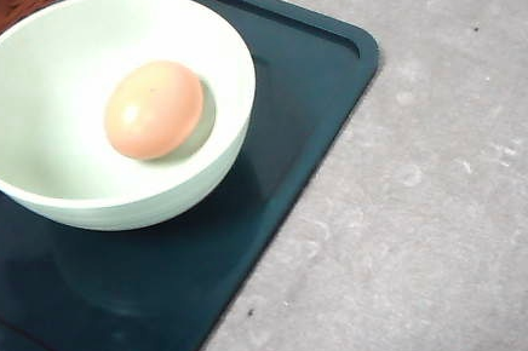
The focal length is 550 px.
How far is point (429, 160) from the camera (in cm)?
30.3
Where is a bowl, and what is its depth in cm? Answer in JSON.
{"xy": [46, 168], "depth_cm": 27.0}
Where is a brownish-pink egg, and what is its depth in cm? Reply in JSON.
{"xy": [154, 109], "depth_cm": 26.6}
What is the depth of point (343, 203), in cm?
28.9
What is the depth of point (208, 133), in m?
0.286
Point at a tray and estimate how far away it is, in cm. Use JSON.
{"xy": [290, 95], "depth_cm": 32.2}
